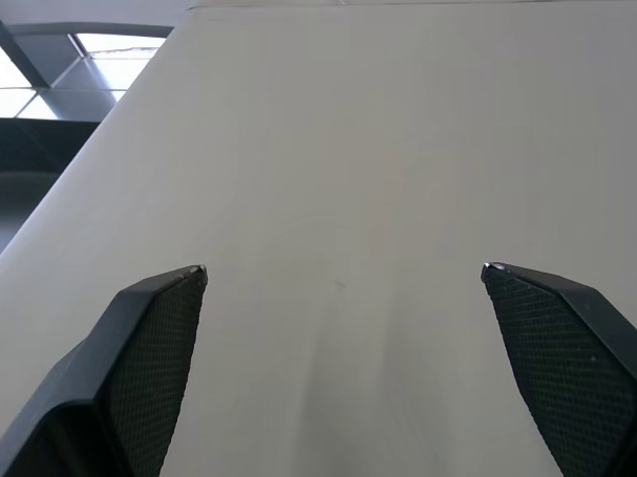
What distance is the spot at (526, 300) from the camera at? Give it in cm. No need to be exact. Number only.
8
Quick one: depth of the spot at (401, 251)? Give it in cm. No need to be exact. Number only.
17
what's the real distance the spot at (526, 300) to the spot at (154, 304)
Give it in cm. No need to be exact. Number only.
7
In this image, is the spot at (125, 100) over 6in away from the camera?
Yes
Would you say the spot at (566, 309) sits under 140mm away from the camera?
Yes
